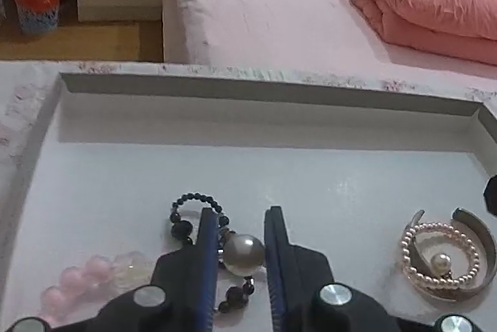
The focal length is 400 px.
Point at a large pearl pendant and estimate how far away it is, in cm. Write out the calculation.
Location: (241, 254)
Endpoints: (236, 275), (251, 235)
Apparent size = √((251 - 236)² + (275 - 235)²) = 43 px
Real size ≈ 2.1 cm
Depth = focal length · real size / apparent size = 400 · 2.1 / 43 = 19.5 cm
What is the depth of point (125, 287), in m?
0.161
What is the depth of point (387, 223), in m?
0.221
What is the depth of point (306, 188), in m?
0.234
